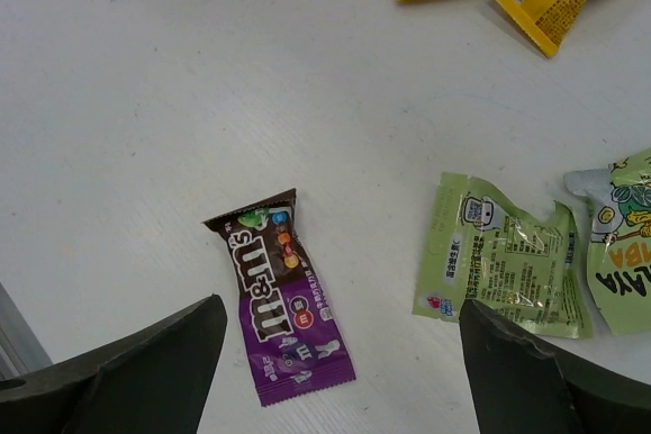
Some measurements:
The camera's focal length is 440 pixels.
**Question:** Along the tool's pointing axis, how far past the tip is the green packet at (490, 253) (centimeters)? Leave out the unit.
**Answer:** 8.8

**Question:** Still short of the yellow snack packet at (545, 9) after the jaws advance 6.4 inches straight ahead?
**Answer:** Yes

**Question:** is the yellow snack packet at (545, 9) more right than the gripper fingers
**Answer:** Yes

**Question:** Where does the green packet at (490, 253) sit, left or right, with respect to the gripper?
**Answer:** right

